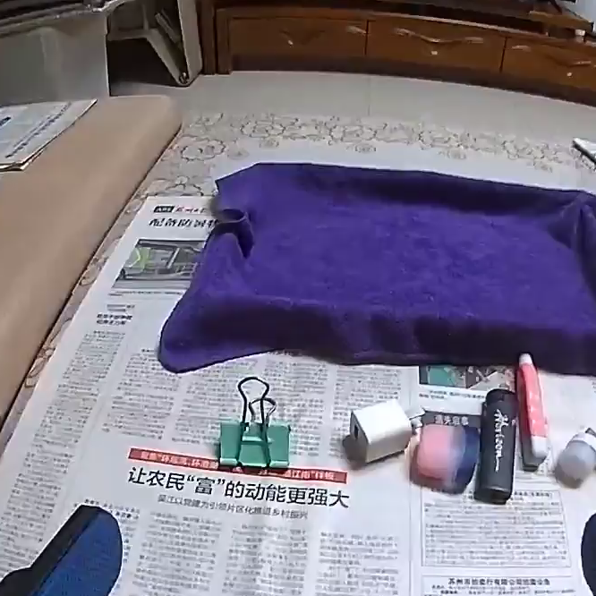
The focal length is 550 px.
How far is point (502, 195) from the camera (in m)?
0.51
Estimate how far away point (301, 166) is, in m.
0.51
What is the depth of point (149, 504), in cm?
29.6
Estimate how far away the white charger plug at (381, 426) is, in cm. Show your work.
True size ≈ 3.2 cm
Opposite edges: (374, 404), (390, 456)
Size in pixels = √((390 − 374)² + (456 − 404)²) = 54 px
Depth = focal length × true size / size in pixels = 550 × 3.2 / 54 = 32.6 cm
